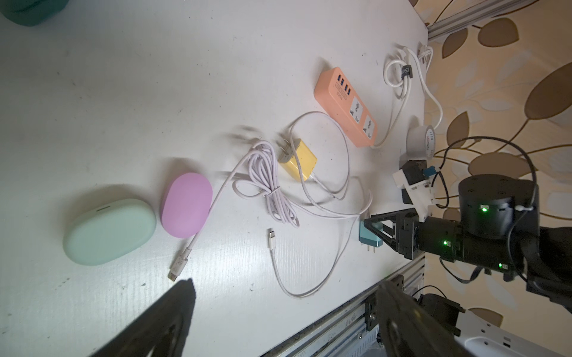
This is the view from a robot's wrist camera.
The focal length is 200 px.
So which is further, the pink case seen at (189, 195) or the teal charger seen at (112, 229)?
the pink case
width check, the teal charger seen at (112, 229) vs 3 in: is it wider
no
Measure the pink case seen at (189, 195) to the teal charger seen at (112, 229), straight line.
~6.0 cm
